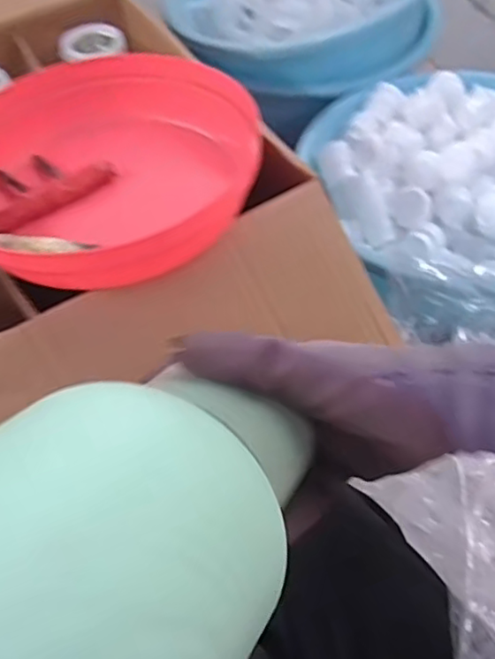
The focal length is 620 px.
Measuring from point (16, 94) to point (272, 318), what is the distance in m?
0.27

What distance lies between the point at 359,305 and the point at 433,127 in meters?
0.39

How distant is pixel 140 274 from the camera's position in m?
0.45

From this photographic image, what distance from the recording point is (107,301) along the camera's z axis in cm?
43.7

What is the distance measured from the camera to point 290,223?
0.47 metres

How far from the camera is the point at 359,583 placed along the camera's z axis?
34.5 cm

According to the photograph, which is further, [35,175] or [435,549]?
[35,175]

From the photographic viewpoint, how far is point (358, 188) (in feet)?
2.42

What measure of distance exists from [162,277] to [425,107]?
46.8 centimetres

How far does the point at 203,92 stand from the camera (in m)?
0.52

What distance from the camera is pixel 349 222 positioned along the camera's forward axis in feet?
2.41

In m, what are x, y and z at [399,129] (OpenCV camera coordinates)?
(0.179, -0.229, 0.762)

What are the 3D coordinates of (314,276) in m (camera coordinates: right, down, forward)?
(0.051, -0.038, 0.470)

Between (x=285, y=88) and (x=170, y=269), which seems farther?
(x=285, y=88)

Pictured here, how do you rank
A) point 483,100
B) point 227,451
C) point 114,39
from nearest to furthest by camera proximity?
point 227,451, point 114,39, point 483,100

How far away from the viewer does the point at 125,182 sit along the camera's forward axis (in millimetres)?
513

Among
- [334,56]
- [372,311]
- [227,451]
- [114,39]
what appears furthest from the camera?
[334,56]

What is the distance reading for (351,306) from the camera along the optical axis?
474 millimetres

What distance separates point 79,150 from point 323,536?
0.36 m

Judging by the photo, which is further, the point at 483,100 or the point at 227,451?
the point at 483,100

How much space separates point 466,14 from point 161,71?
52.68 inches

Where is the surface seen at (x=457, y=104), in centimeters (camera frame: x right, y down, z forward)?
(25.1, -26.1, 77.2)
